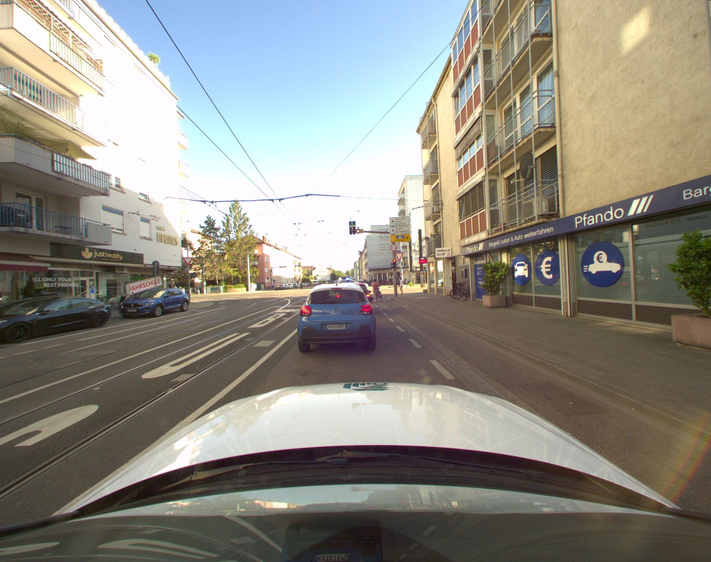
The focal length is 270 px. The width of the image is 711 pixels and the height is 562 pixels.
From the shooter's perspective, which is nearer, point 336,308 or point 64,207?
point 336,308

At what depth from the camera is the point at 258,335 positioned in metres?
8.25

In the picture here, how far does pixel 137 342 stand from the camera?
7.91m

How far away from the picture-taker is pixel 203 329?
958 centimetres

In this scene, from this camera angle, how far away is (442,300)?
15580 mm

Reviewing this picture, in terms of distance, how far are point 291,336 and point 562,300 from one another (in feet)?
27.0

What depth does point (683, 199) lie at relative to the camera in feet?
15.7

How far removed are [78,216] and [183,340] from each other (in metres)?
14.2

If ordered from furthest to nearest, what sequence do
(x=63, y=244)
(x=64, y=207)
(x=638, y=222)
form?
1. (x=64, y=207)
2. (x=63, y=244)
3. (x=638, y=222)

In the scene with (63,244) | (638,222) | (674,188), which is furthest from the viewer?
(63,244)

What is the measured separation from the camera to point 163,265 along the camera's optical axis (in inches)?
881

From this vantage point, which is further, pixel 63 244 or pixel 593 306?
pixel 63 244

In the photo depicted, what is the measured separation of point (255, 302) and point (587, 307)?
823 inches

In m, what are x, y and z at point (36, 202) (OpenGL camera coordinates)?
(-16.62, 4.07, -14.70)

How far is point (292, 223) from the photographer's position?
18387 mm

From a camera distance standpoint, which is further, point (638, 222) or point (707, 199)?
point (638, 222)

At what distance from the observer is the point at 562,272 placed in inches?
321

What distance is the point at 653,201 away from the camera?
17.3 feet

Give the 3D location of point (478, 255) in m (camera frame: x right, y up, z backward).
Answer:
(6.65, 1.35, -14.54)

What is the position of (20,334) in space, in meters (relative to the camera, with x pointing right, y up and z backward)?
(-11.19, -1.77, -9.47)

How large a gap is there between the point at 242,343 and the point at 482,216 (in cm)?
1082

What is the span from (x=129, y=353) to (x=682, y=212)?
42.4 ft

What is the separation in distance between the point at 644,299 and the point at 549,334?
236 cm
